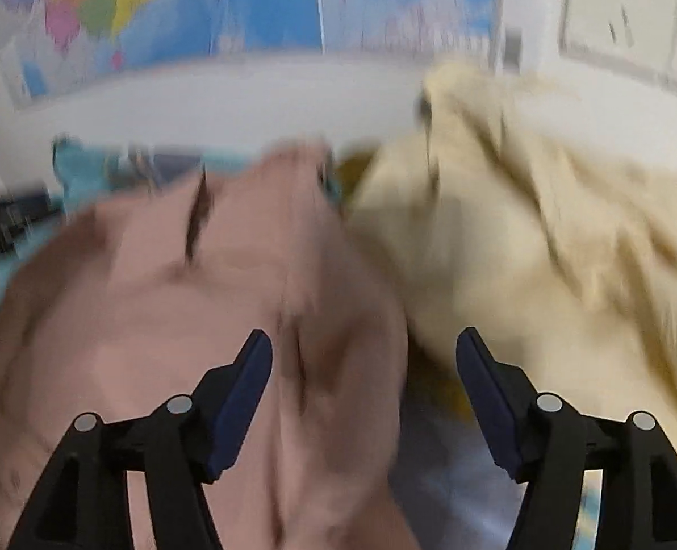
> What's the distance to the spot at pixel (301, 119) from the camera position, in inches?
That's 11.4in.
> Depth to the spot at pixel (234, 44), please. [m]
The camera is 0.250m from the spot at pixel (234, 44).
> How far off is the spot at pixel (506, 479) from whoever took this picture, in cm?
17.8cm, roughly.
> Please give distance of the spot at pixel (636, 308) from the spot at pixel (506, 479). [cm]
Around 13.2cm.
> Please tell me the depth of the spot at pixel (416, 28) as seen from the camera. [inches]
It's about 7.7in away.
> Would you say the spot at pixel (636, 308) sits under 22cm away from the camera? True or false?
True
